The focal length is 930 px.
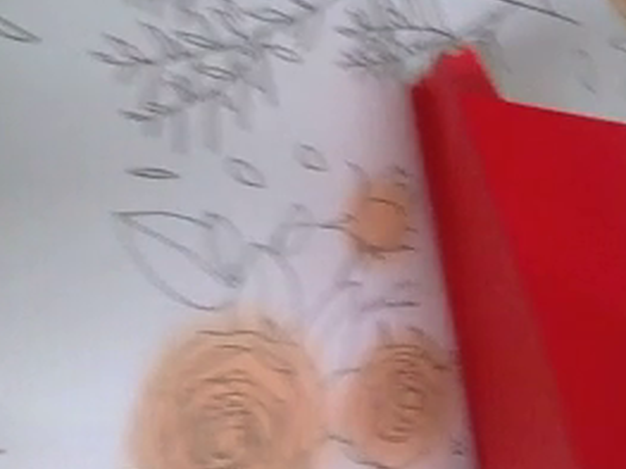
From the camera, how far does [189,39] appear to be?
0.539 feet

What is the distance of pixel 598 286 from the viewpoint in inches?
6.78

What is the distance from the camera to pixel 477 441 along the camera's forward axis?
20.4cm

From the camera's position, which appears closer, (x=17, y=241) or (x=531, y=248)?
(x=17, y=241)

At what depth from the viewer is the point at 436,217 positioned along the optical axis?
200 mm

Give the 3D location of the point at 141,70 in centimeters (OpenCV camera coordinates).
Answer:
(-2.9, -2.7, 15.8)

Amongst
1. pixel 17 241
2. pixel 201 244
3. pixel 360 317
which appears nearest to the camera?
pixel 17 241

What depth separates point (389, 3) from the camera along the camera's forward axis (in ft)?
0.639

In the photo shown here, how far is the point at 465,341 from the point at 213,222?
6.6cm

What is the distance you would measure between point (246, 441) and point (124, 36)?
74 mm

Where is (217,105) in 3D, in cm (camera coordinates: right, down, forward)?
(-1.7, -2.2, 16.7)

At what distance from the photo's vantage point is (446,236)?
19.8 cm

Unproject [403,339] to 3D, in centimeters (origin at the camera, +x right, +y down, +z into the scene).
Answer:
(1.9, 2.2, 19.3)

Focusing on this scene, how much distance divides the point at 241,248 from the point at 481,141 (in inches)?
2.00

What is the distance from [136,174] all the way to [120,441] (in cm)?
4.5

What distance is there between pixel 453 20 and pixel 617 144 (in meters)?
0.050

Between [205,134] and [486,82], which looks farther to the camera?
[486,82]

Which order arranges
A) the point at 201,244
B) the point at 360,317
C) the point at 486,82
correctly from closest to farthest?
the point at 201,244
the point at 360,317
the point at 486,82

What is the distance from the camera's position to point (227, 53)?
169 mm

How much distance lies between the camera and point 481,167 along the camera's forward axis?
0.181 m

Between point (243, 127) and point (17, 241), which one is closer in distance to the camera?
point (17, 241)

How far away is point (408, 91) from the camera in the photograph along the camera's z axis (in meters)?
0.197

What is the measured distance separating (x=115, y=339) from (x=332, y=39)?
73 millimetres
